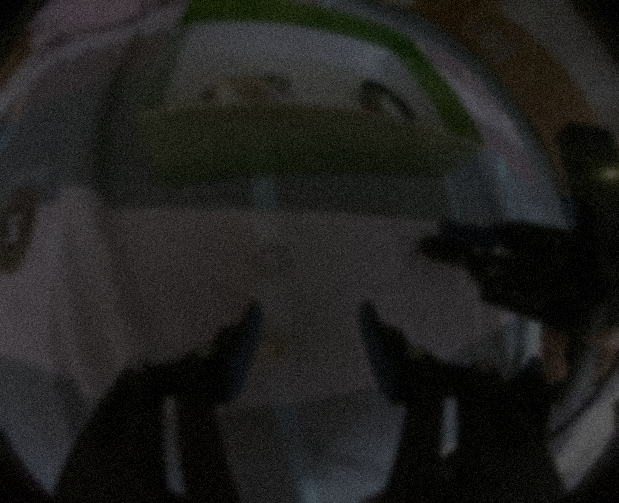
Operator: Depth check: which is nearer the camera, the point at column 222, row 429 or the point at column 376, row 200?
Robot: The point at column 222, row 429
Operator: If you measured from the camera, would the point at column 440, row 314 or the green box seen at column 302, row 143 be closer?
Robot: The green box seen at column 302, row 143
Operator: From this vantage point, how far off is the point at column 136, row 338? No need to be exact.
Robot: 107 millimeters
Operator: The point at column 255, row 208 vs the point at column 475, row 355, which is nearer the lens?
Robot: The point at column 255, row 208
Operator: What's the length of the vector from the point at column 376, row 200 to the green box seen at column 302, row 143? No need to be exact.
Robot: 86 millimeters
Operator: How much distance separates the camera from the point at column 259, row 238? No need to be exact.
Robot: 154 millimeters
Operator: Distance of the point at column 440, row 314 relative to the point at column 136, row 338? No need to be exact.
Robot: 235 millimeters
